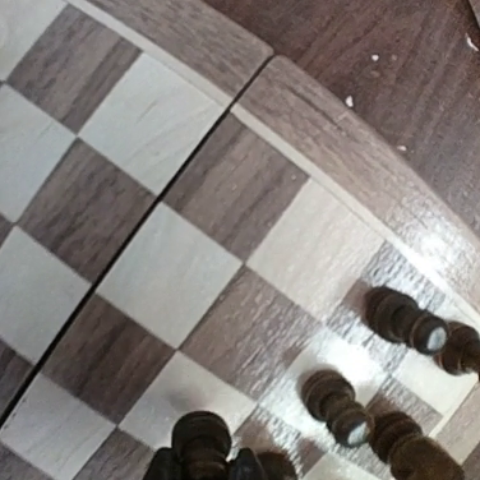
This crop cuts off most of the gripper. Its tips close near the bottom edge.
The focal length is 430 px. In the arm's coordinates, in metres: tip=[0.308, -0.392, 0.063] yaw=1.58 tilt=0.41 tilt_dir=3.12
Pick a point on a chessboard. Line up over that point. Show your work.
Chessboard: at (142, 226)
Where the gripper would land: (205, 468)
Gap right in the picture ≈ -0.016 m
Gap up in the picture ≈ 0.057 m
Picture right, in the arm's axes = (cos(yaw), sin(yaw)) = (cos(1.58), sin(1.58)) = (-0.009, 1.000)
Picture up, in the arm's axes = (-sin(yaw), cos(yaw)) = (-1.000, -0.009)
Move = gap right × picture right + gap up × picture up = -0.016 × (-0.009, 1.000) + 0.057 × (-1.000, -0.009) = (-0.057, -0.017) m
New position = tip + move = (0.308, -0.392) + (-0.057, -0.017) = (0.251, -0.409) m
Distance to move = √((-0.057)² + (-0.017)²) = 0.059 m
Lined up before moving (within 0.02 m)? 0.059 ≥ 0.02, so no
